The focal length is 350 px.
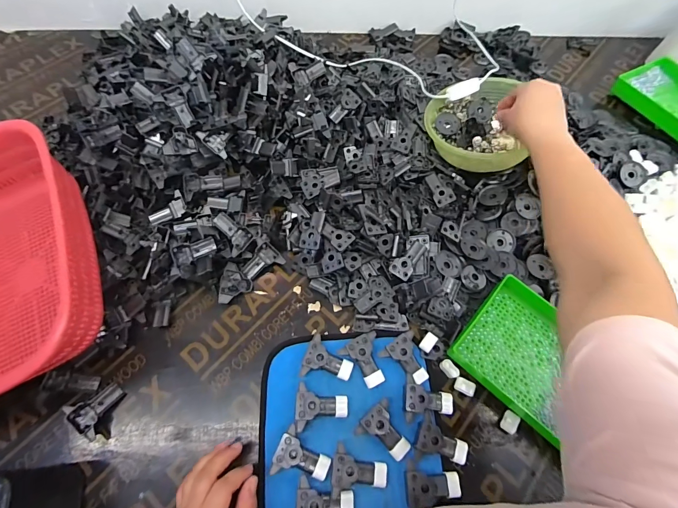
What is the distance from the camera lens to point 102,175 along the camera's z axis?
1.833ft

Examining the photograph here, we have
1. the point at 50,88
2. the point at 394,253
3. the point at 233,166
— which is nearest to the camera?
the point at 394,253

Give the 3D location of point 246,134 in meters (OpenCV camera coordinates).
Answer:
(-0.148, -0.192, 0.565)

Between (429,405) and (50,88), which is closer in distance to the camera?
(429,405)

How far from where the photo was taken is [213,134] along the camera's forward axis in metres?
0.571

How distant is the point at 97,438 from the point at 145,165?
37.9 cm

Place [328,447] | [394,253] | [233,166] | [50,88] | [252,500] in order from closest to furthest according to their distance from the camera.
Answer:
[252,500]
[328,447]
[394,253]
[233,166]
[50,88]

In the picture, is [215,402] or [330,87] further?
[330,87]

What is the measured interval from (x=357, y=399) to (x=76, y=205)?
1.482ft

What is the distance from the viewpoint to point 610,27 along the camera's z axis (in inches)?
37.24

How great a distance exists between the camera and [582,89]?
755mm

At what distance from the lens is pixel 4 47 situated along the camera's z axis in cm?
71.1

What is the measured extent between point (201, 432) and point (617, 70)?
1.061 m

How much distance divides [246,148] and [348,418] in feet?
1.422

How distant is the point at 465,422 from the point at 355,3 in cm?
80.9

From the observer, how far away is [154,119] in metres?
0.545

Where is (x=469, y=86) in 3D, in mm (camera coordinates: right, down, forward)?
(220, -281, 593)

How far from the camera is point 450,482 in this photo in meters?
0.416

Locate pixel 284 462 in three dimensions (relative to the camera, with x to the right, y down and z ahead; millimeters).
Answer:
(-64, 242, 409)

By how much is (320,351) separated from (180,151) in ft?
1.250

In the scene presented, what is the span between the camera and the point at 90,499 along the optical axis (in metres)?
0.409

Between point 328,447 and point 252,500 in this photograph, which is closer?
point 252,500

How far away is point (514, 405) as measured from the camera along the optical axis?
0.452m
